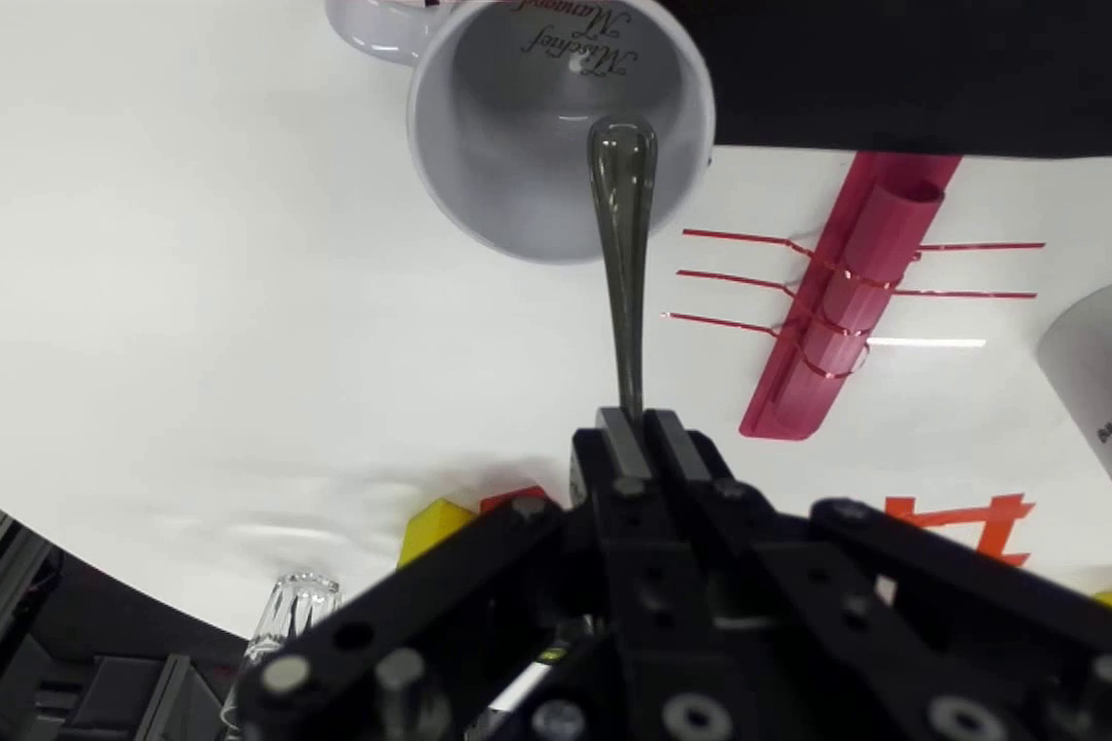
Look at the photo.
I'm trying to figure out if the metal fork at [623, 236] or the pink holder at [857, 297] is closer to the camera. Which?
The metal fork, by the look of it.
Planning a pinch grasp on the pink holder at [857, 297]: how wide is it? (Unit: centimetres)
Roughly 4.0cm.
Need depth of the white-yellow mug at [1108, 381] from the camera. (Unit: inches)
12.8in, roughly.
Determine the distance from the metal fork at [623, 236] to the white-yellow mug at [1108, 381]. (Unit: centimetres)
It comes to 29.0cm.
